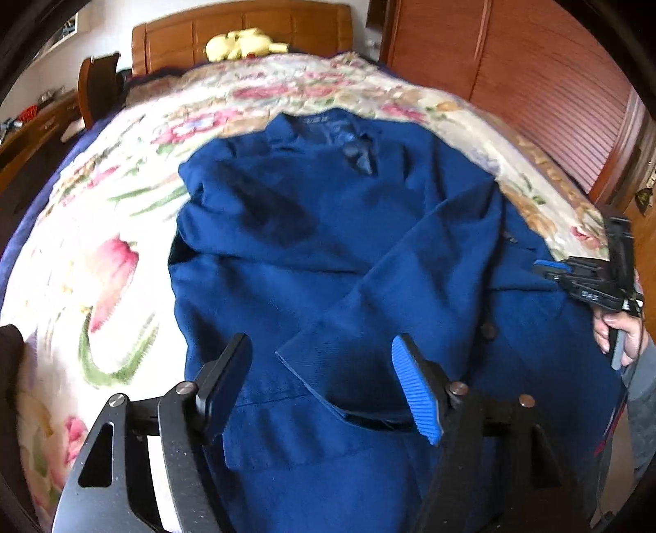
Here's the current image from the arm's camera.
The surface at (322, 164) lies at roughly 29 centimetres from the camera.
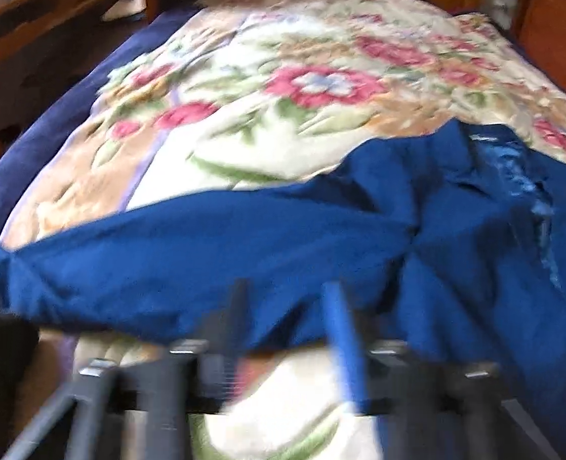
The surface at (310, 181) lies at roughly 27 centimetres from the camera.
